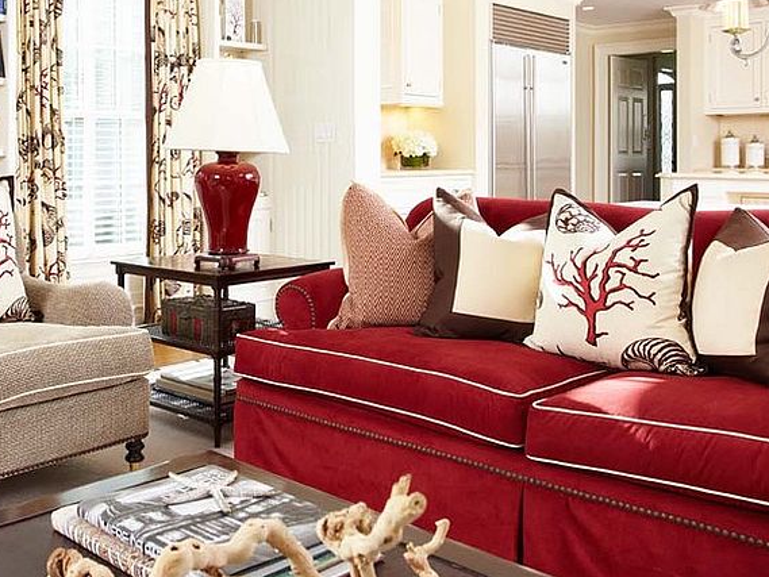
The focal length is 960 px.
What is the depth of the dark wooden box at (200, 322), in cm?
350.2
